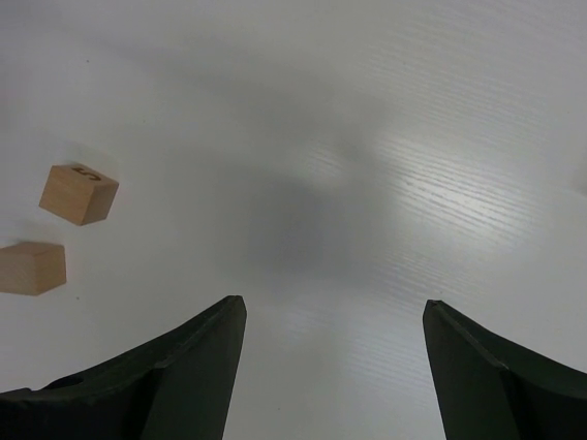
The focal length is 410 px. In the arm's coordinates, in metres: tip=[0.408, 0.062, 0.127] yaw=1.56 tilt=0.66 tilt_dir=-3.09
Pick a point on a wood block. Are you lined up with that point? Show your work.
Wood block: at (79, 193)
Where the gripper would land if lowered straight down: (342, 242)
Offset right in the picture: about -0.168 m
Offset up in the picture: about 0.036 m
Picture right, in the arm's axes = (cos(yaw), sin(yaw)) = (cos(1.56), sin(1.56)) = (0.011, 1.000)
Picture up, in the arm's axes = (-sin(yaw), cos(yaw)) = (-1.000, 0.011)
Move = offset right * picture right + offset up * picture up = -0.168 * (0.011, 1.000) + 0.036 * (-1.000, 0.011) = (-0.038, -0.168) m
New position = tip + move = (0.408, 0.062) + (-0.038, -0.168) = (0.370, -0.106) m
Distance to move = sqrt((-0.038)^2 + (-0.168)^2) = 0.172 m
Lined up (within 0.02 m)? 0.172 >= 0.02, so no
